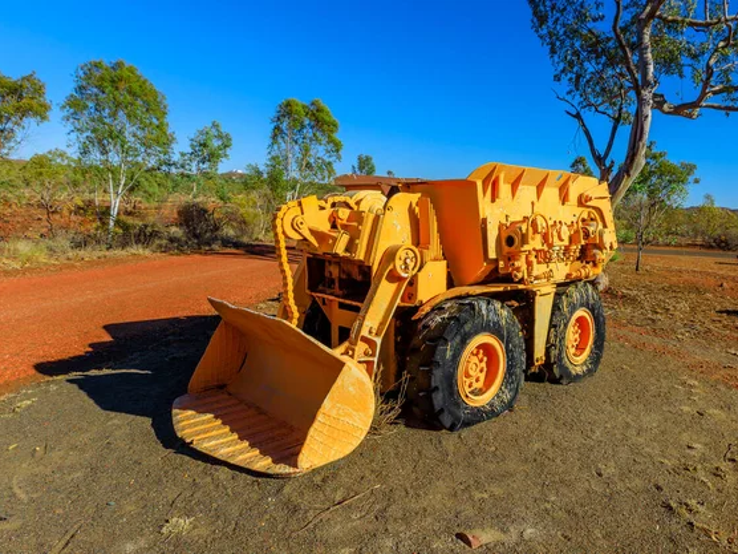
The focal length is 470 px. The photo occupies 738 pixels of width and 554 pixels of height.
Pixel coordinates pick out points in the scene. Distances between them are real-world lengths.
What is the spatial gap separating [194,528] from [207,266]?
45.2 feet

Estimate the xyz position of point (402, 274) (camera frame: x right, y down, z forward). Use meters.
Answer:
(0.29, -0.02, 4.02)

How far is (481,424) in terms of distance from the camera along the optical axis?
437 cm

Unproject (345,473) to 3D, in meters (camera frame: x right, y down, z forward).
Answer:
(-0.17, 1.47, 3.52)

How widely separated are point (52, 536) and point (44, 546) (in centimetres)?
9

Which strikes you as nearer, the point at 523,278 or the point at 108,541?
the point at 108,541

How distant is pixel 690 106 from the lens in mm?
11315

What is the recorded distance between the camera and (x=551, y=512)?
313 centimetres

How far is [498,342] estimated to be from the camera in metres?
4.46

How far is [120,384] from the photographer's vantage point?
5204mm

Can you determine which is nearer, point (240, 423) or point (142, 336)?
point (240, 423)

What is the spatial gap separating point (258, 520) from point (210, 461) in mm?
831

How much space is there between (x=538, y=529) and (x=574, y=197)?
3.92 metres

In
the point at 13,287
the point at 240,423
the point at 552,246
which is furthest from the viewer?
the point at 13,287

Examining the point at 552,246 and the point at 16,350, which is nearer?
the point at 552,246

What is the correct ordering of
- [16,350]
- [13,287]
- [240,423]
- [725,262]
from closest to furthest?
[240,423] → [16,350] → [13,287] → [725,262]

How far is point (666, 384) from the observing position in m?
5.66

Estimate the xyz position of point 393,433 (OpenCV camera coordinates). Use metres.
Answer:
(0.21, 1.36, 4.11)

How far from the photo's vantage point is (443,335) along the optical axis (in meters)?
3.96

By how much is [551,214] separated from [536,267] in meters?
0.80

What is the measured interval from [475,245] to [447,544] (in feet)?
8.50

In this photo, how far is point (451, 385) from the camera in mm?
4037

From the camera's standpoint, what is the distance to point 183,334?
7.58m
